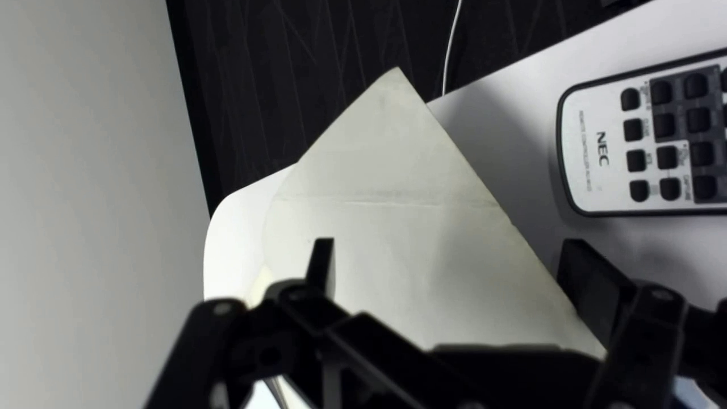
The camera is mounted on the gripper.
Question: nearer the camera? pixel [26, 247] or pixel [531, 209]
Answer: pixel [531, 209]

Question: Q: distance between pixel [220, 190] and pixel [3, 104] in m?
Answer: 0.92 metres

Question: Depth estimate for pixel [220, 190], please. (Unit: m)
Answer: 2.19 metres

Question: Could you tell me how far apart pixel [26, 247] and pixel [72, 280] really are in m?
Answer: 0.21 metres

Question: how far away is pixel [72, 280] from the camera in this shot
(Unit: m)
Answer: 1.77 metres

Question: How far apart are pixel [153, 20] and pixel [186, 355] in real space, point to point in m?
Answer: 2.49 metres

Question: Is pixel [3, 104] nearer to the camera than pixel [153, 20], or the other way round?
Answer: pixel [3, 104]

